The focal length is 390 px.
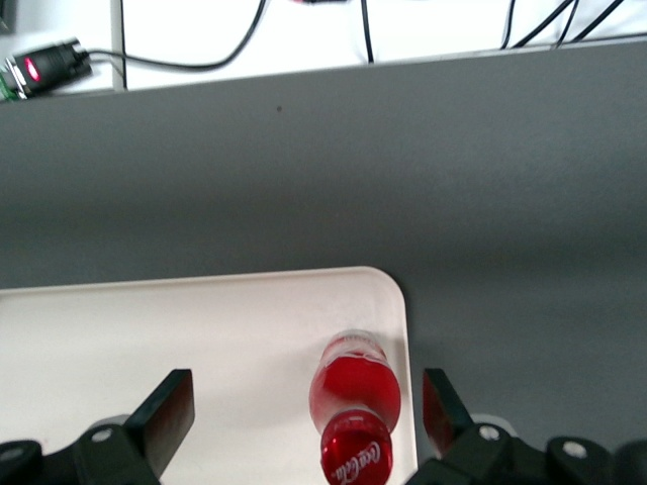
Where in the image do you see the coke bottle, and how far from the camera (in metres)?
(356,418), 0.163 metres

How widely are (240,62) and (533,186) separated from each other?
11.44 inches

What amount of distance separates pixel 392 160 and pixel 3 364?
381 mm

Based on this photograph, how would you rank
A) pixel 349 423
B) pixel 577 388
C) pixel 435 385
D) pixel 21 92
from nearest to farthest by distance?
pixel 435 385, pixel 349 423, pixel 577 388, pixel 21 92

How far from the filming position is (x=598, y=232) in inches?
13.25

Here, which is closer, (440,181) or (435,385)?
(435,385)

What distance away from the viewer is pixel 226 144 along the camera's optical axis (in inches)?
13.86

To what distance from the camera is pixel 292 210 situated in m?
0.34

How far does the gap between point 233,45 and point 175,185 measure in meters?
0.14

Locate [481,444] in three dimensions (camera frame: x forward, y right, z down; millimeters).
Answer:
(91, 36, 47)

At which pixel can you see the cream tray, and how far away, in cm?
(153,323), 33.4 cm

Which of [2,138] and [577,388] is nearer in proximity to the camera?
[577,388]

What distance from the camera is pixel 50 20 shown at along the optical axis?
1.196 feet

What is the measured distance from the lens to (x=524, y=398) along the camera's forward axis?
32.2 centimetres

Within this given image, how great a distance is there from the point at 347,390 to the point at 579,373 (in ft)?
0.78

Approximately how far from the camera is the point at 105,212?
0.35 meters

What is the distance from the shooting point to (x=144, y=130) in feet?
1.16

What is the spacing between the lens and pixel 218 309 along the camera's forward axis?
1.096 feet

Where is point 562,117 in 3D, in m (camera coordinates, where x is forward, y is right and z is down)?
(0.349, 0.212, -0.114)
